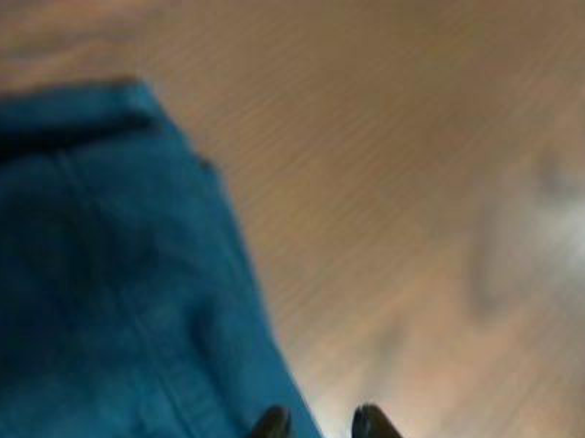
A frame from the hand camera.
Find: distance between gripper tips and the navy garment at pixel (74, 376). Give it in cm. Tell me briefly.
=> 12.1 cm, roughly.
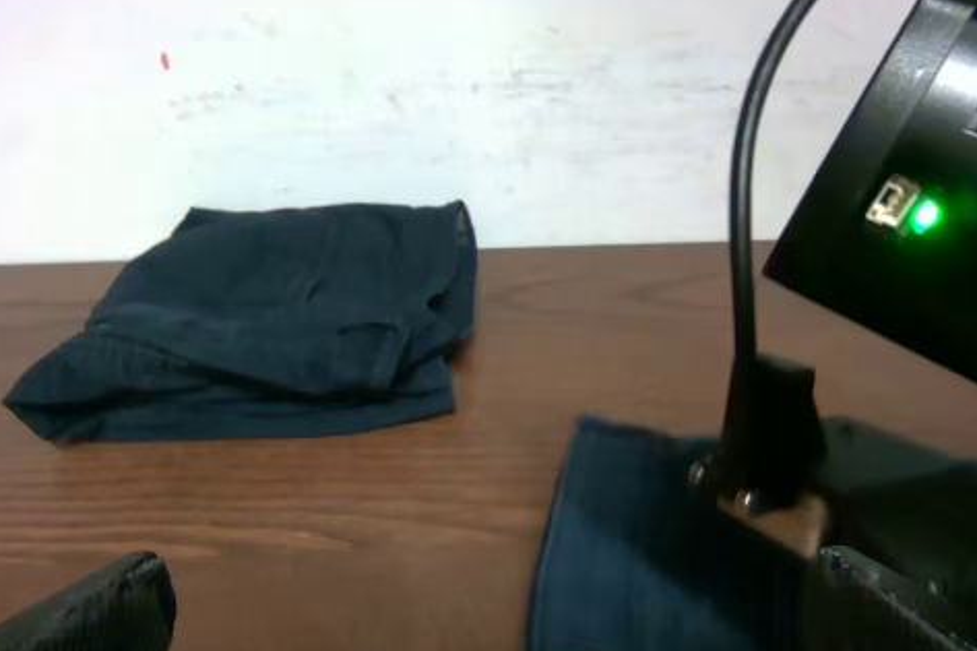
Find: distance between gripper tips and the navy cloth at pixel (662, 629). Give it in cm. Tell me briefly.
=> 20.4 cm, roughly.
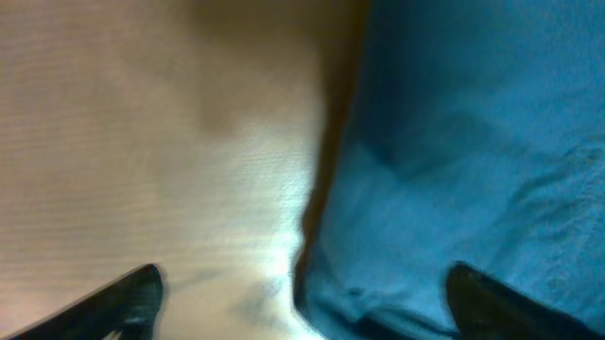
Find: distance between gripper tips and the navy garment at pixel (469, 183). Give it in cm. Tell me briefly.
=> 12.8 cm, roughly.
